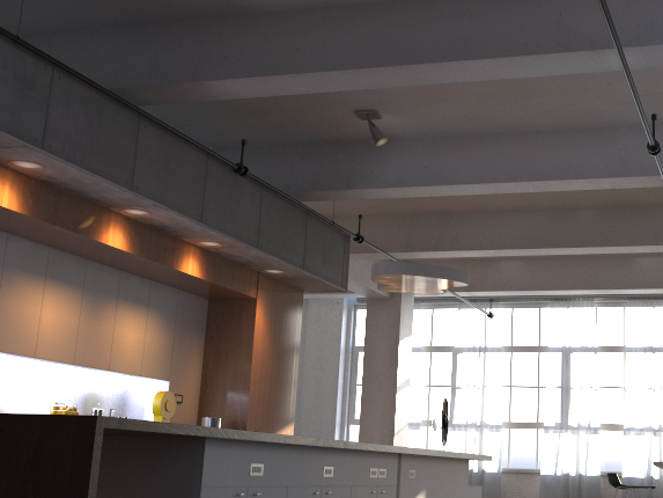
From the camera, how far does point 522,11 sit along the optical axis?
22.0ft

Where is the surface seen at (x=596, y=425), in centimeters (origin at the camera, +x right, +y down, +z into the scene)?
(444, 297, 1688)

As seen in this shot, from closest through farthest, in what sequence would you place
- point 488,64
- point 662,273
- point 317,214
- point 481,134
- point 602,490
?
point 488,64 < point 481,134 < point 317,214 < point 662,273 < point 602,490

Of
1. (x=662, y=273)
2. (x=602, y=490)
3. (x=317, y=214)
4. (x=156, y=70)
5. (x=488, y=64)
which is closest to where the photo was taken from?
(x=488, y=64)

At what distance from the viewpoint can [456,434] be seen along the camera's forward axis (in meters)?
17.8

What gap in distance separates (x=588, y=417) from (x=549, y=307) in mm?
2063

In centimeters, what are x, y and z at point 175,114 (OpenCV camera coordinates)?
(-145, -127, 991)

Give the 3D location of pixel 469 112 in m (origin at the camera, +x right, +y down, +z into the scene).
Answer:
(1.25, -1.24, 9.23)

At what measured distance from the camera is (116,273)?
372 inches

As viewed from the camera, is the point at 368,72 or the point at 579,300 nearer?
the point at 368,72

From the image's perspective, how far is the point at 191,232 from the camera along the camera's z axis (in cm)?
907

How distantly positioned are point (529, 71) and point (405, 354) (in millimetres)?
9482

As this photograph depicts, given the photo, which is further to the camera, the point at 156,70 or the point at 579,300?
the point at 579,300

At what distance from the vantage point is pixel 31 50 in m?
6.75

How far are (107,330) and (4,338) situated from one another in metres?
1.27

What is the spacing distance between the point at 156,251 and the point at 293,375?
2908mm

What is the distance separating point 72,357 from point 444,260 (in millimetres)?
7917

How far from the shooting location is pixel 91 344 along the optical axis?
912 centimetres

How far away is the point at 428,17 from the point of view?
698cm

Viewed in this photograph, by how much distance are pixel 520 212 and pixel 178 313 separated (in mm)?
4475

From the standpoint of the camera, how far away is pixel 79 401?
9332 mm

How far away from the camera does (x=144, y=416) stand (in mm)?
10215
